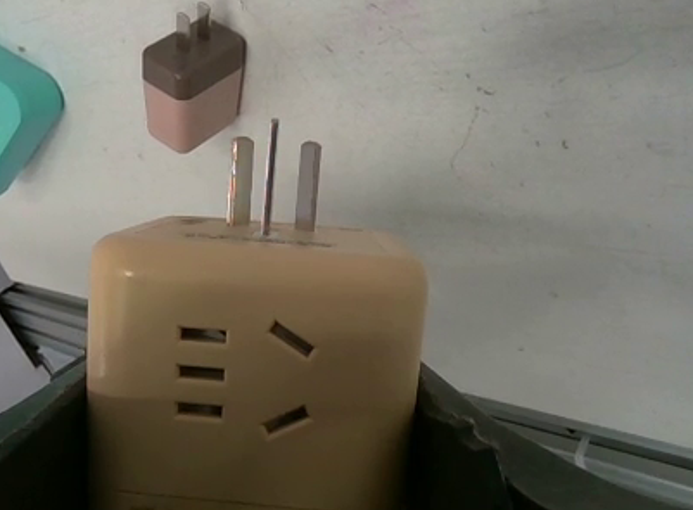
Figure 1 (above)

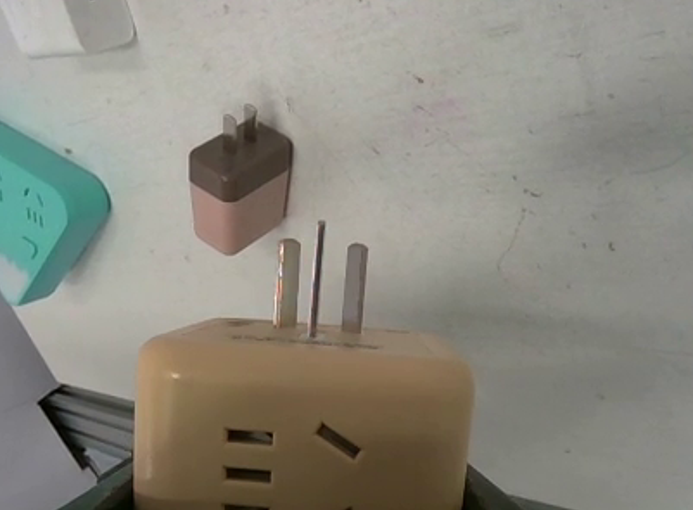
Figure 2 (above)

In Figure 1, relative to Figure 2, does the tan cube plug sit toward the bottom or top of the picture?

Top

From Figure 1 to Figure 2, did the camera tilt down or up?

Up

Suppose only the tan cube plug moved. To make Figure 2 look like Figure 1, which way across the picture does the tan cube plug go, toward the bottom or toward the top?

Toward the top

